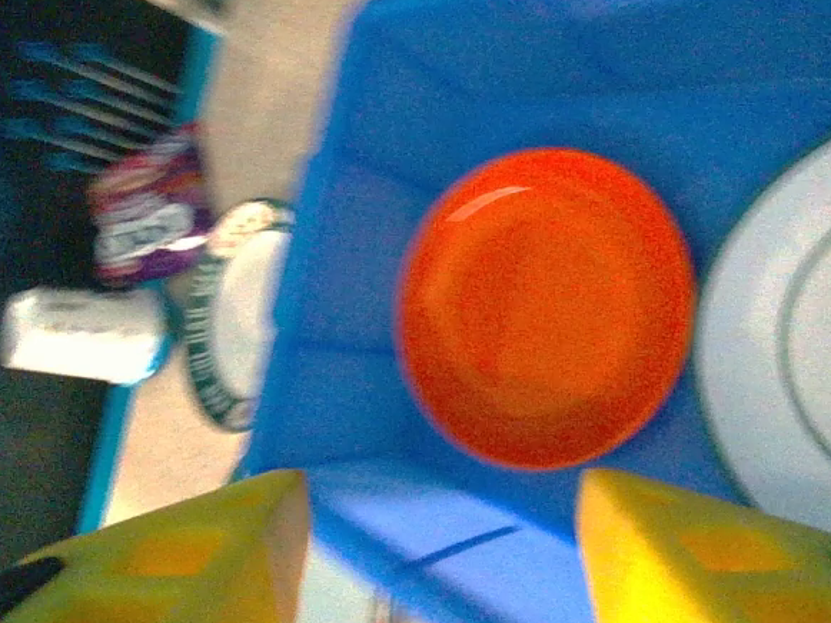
Say whether the orange plate near 548,306 is less than 32 cm from the pincer tips. Answer yes or no. yes
tool tip to the white plate near 820,356, distance please
Report lengths in cm. 16.9 cm
